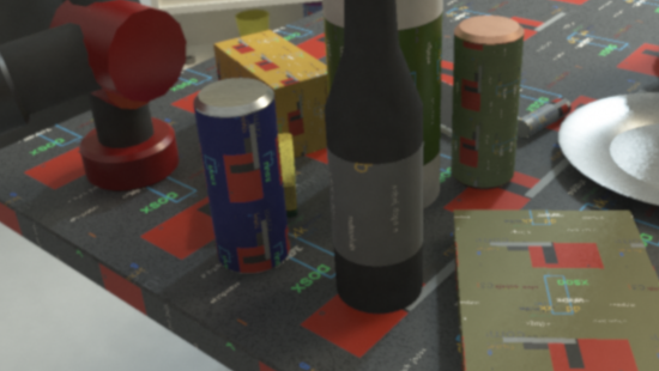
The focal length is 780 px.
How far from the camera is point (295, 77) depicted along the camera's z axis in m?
0.673

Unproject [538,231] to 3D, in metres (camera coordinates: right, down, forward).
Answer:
(0.148, 0.033, 0.547)

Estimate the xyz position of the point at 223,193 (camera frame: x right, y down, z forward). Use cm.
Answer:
(-7.1, 0.5, 52.1)

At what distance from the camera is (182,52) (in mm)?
523

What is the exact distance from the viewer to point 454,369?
470 mm

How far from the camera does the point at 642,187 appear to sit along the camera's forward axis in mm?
607

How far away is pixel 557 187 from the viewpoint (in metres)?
0.634

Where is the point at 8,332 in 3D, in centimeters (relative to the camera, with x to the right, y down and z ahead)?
(-61.9, 28.3, 152.5)

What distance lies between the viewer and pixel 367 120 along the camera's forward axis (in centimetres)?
44.2

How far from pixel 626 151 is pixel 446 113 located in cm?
16.8

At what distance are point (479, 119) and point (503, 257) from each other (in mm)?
126

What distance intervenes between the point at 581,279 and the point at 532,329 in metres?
0.061

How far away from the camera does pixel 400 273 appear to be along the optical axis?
0.502 meters

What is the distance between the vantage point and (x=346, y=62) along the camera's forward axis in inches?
17.43

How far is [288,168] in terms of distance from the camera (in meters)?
0.623
